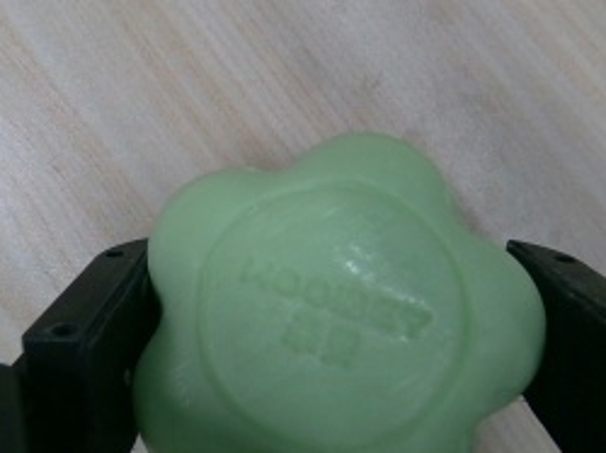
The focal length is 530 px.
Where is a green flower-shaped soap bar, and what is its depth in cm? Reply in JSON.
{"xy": [347, 337], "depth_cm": 6.8}
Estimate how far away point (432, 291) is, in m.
0.069
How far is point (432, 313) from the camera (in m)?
0.068
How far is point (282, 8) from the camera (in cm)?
12.1
